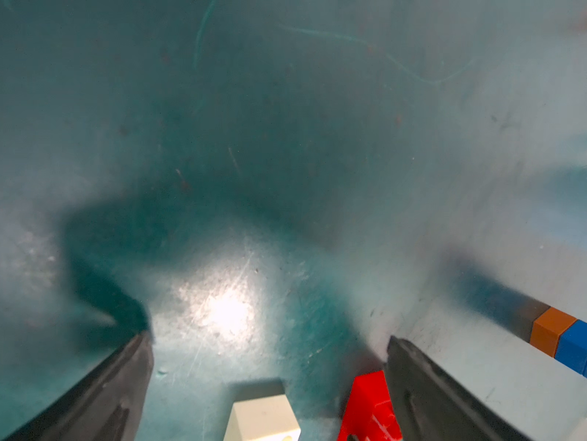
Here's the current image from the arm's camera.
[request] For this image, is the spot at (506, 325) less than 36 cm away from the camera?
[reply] Yes.
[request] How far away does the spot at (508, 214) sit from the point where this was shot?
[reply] 19.2 cm.
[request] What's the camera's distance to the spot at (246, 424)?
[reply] 11.9 cm.
